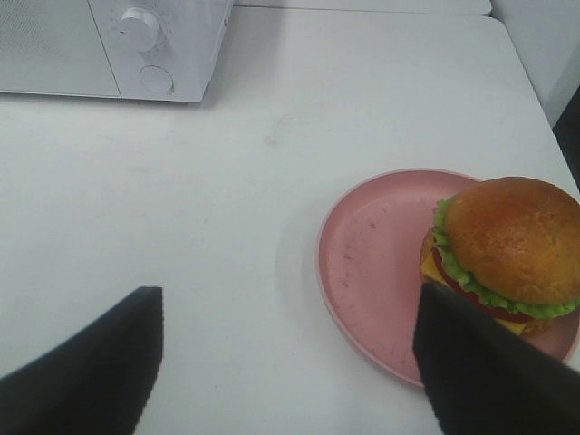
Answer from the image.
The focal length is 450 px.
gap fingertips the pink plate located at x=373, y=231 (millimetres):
308
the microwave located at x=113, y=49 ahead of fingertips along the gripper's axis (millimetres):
384
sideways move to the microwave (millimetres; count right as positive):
-169
